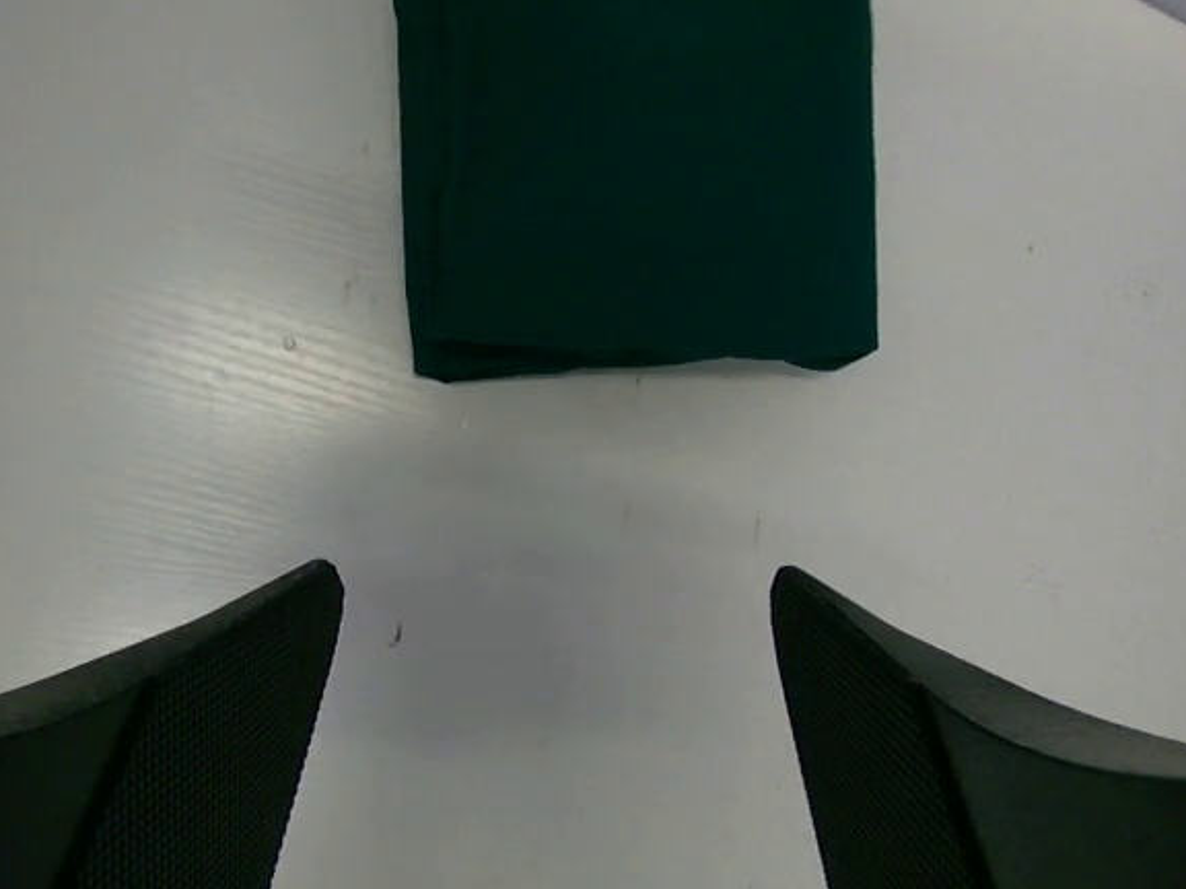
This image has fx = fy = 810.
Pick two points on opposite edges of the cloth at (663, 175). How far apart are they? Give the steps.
Real size ≈ 18.8 cm
Edge pixels: (404, 182), (872, 170)
Size in pixels = √((872 - 404)² + (182 - 170)²) = 468 px
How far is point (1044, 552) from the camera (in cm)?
42.1
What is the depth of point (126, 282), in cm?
29.2
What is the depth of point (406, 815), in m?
0.33
